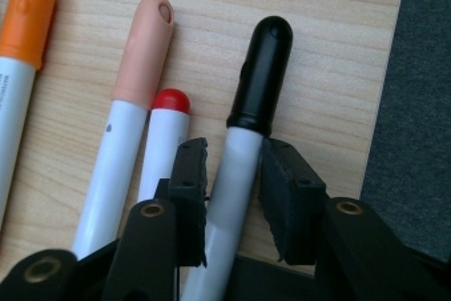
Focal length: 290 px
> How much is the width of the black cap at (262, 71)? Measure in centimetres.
Roughly 1.3 centimetres.
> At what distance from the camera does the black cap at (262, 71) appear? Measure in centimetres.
Roughly 8.8 centimetres.
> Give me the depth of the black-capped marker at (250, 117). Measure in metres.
Roughly 0.087 metres.
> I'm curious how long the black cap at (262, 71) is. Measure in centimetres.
Roughly 3.6 centimetres.
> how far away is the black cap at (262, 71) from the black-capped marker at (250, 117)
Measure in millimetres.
Roughly 15 millimetres.
